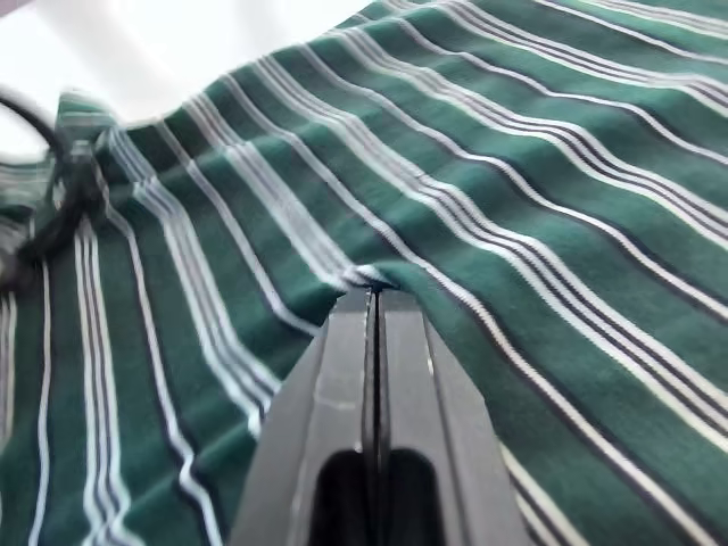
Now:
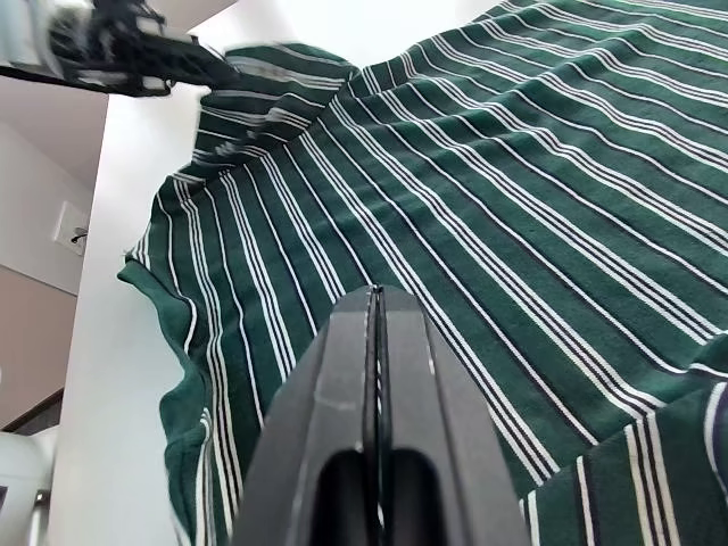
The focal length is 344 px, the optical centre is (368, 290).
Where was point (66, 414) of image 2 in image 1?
out of view
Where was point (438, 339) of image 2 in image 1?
on the gripper
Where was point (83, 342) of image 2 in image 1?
out of view
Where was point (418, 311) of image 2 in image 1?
on the gripper
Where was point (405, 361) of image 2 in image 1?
on the gripper
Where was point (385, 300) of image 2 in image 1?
on the gripper
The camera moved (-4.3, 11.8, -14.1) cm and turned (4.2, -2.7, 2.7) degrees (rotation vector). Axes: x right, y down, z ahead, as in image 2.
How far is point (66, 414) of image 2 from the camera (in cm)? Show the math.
Same point in image 1: out of view, so can't triangulate
Estimated depth ≈ 22.2 cm
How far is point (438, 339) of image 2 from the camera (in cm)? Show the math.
Same point in image 1: it moves with the camera, so can't triangulate
Estimated depth ≈ 7.2 cm
